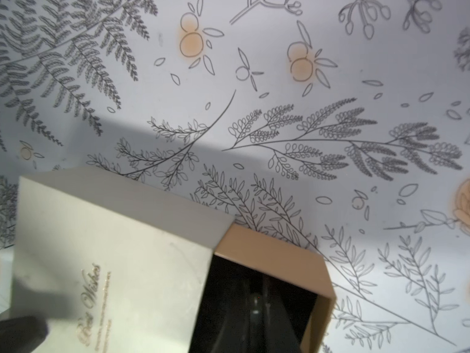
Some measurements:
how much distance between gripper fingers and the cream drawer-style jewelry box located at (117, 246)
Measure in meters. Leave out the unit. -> 0.062
